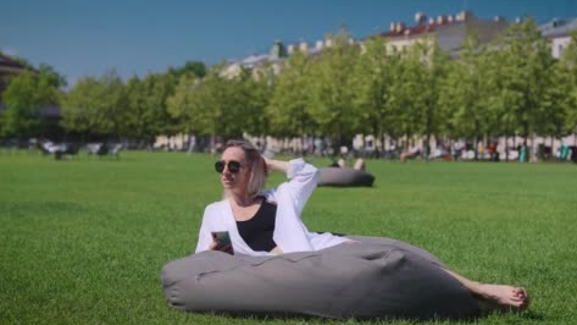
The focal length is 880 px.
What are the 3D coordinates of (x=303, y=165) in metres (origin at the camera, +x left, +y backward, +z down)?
(-0.12, -7.37, 0.03)

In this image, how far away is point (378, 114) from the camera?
228ft

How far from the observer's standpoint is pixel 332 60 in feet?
243

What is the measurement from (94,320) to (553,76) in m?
59.4

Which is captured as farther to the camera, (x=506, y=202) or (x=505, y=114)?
(x=505, y=114)

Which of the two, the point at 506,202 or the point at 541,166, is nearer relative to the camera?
the point at 506,202

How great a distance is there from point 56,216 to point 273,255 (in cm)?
1051

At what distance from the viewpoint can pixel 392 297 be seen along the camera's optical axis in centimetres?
668

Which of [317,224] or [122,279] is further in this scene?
[317,224]

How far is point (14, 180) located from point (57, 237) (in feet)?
60.2

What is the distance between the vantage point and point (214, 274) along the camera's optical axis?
7028 millimetres

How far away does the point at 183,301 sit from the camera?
7.22 m

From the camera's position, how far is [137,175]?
3579 cm

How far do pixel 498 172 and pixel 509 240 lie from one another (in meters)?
28.5

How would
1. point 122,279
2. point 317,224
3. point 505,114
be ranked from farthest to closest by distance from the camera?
point 505,114 → point 317,224 → point 122,279

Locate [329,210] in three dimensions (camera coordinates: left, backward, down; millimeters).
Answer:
(-859, -18230, 998)

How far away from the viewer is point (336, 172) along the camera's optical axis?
2659cm

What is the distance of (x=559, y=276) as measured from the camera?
9.43m

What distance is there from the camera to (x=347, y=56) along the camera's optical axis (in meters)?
73.8

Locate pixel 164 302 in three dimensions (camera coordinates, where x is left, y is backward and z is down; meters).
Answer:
(1.09, -7.74, 1.22)

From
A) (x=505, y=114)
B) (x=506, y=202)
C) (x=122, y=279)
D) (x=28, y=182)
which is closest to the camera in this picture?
(x=122, y=279)

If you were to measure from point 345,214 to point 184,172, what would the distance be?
22.9 meters

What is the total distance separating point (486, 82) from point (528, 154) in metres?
6.33
